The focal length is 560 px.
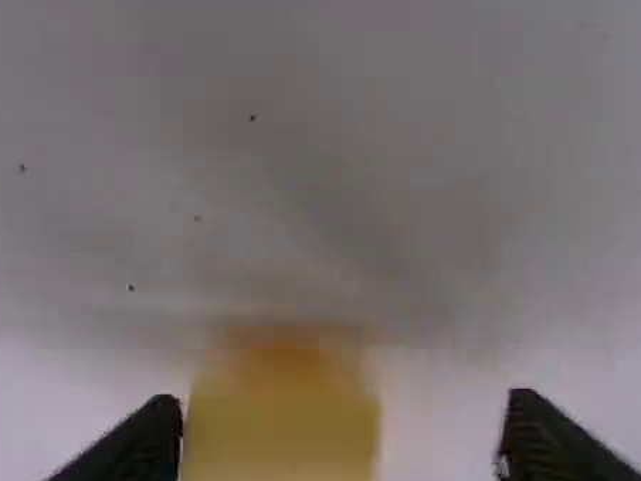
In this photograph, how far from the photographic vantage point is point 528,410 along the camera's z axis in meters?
0.082

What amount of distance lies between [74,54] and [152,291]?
4.3cm

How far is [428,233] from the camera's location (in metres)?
0.083

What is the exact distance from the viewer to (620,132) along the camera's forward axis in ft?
0.224

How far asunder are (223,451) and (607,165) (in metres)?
0.078

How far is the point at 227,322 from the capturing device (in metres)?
0.100

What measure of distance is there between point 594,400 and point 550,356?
2.3 centimetres

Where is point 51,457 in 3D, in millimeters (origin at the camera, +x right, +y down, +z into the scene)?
(-68, 55, 145)

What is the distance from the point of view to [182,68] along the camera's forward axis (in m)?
0.064

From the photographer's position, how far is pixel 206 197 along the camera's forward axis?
7.9 cm

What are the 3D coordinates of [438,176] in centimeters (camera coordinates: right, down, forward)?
(1.6, -0.9, 7.5)

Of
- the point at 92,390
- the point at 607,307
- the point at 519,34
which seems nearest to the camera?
the point at 519,34

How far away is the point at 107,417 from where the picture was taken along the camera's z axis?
12.8 centimetres

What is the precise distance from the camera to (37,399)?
0.123 metres

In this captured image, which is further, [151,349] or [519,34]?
[151,349]

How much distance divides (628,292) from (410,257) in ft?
0.126

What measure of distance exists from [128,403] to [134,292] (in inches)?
1.59

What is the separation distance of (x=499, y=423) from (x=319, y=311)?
0.058 meters

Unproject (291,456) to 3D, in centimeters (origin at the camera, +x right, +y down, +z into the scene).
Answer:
(-0.5, 3.8, 10.1)

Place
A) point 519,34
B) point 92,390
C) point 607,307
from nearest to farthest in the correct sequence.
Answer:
point 519,34, point 607,307, point 92,390

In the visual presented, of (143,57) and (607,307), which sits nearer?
(143,57)

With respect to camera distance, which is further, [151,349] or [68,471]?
[151,349]

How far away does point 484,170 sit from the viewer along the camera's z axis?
0.242 ft
